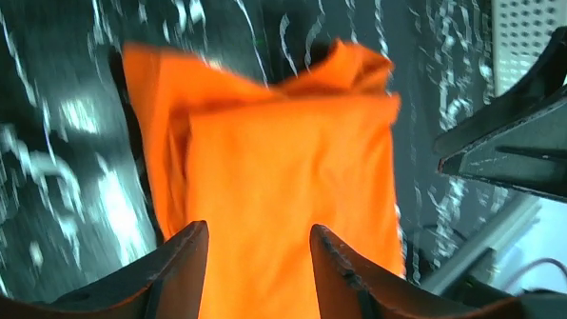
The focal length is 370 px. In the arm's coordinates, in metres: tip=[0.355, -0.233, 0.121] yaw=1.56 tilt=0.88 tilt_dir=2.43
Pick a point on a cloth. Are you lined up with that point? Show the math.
Cloth: pixel (265, 163)
Going straight down, the gripper lands at: (175, 194)
Gap right in the image ≈ 0.059 m
Gap up in the image ≈ 0.013 m
Image right, in the arm's axes = (cos(yaw), sin(yaw)) = (cos(1.56), sin(1.56)) = (0.011, 1.000)
Image up, in the arm's axes = (-sin(yaw), cos(yaw)) = (-1.000, 0.011)
Move = gap right × image right + gap up × image up = 0.059 × (0.011, 1.000) + 0.013 × (-1.000, 0.011) = (-0.012, 0.059) m
New position = tip + move = (0.355, -0.233) + (-0.012, 0.059) = (0.343, -0.174) m
Length of the move = √((-0.012)² + 0.059²) = 0.060 m
Lined up (within 0.02 m)? 0.060 ≥ 0.02, so no
